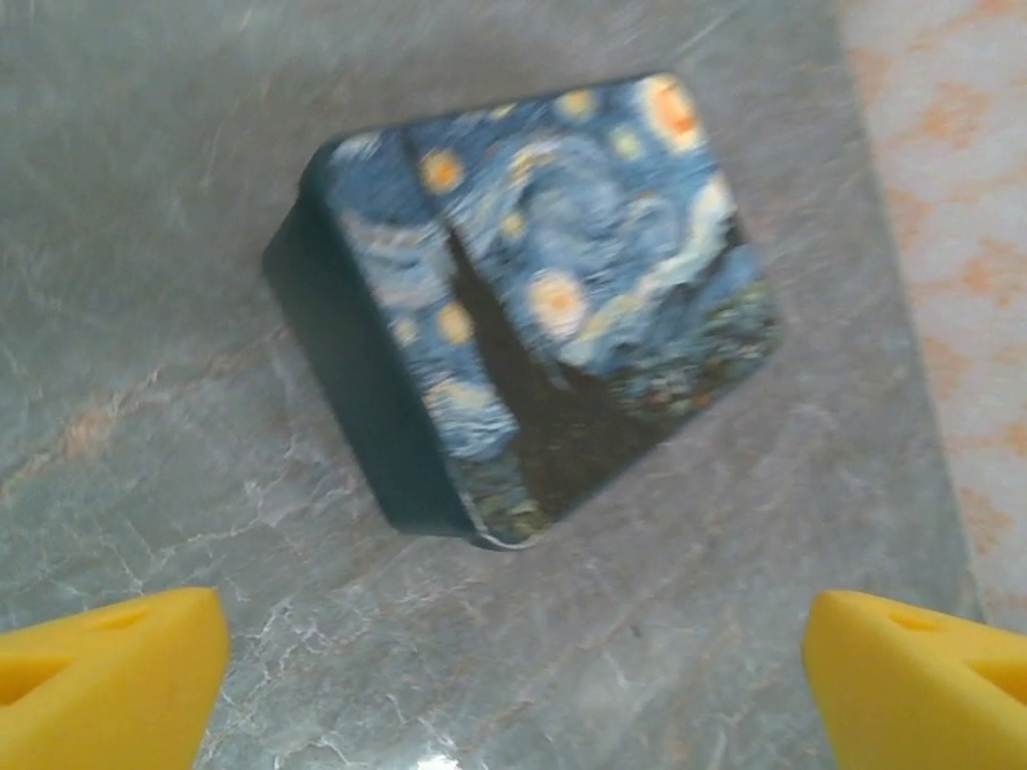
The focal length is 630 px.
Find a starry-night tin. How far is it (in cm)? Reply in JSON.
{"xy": [522, 287], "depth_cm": 19.9}
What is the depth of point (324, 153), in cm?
17.1
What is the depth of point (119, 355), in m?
0.201
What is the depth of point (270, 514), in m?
0.218
